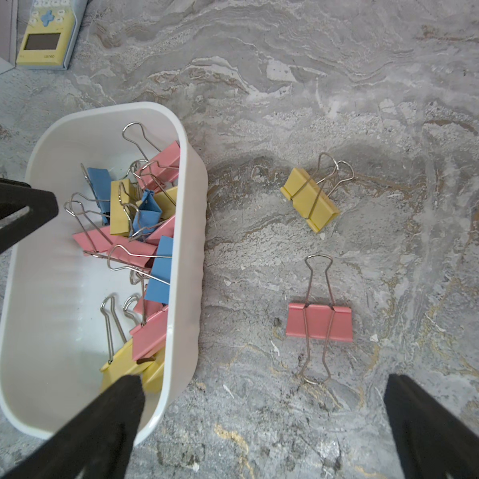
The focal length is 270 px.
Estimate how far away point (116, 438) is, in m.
0.08
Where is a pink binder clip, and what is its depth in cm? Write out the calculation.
Location: (322, 321)
Edges: (287, 318), (351, 318)
Size in the image = 351 − 287 = 64 px
True size ≈ 5.0 cm
Depth = focal length × true size ÷ size in the image = 270 × 5.0 ÷ 64 = 21.1 cm
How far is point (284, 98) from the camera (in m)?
0.27
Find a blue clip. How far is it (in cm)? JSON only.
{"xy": [157, 291], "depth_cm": 21.8}
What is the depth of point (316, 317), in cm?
21.6
